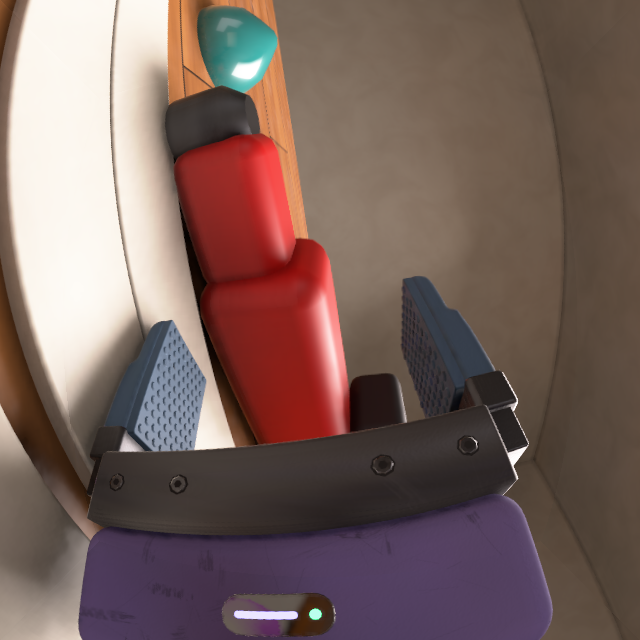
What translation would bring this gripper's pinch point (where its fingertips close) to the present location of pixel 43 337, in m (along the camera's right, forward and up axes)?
(-0.065, -0.064, 0.001)

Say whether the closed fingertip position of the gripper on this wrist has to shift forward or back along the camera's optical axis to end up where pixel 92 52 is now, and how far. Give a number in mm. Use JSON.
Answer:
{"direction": "back", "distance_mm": 58}

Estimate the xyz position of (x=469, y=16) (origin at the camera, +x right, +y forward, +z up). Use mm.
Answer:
(1289, 1739, 2616)

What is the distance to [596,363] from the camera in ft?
6.53

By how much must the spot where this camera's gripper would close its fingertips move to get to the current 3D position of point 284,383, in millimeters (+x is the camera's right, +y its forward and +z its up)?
(-10, 61, -32)

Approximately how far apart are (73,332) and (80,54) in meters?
0.10

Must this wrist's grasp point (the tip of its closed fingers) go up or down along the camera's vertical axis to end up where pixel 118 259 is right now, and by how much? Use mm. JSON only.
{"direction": "up", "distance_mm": 28}

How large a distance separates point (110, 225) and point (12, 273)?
4.5cm

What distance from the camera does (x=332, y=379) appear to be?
19.8 cm

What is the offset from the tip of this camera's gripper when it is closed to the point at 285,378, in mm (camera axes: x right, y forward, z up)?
(-9, 59, -28)

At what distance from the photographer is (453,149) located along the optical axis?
86.49 inches

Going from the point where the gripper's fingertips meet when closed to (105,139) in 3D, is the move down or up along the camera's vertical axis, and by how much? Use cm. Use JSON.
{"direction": "up", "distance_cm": 7.4}

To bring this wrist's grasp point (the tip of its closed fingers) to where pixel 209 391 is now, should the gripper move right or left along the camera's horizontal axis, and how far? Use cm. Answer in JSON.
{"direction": "left", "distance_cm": 4.8}

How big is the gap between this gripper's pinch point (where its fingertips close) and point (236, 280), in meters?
0.06

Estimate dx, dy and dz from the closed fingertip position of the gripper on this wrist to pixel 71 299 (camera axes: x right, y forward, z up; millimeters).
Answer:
(-64, -51, 12)

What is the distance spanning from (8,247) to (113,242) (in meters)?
0.04

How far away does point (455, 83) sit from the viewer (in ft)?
6.56

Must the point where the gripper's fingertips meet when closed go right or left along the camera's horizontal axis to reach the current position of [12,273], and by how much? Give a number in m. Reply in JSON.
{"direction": "left", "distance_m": 0.071}

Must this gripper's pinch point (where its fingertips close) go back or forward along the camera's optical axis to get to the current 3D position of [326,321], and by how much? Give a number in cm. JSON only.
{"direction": "forward", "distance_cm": 4.7}

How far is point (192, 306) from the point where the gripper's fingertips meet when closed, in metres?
0.06
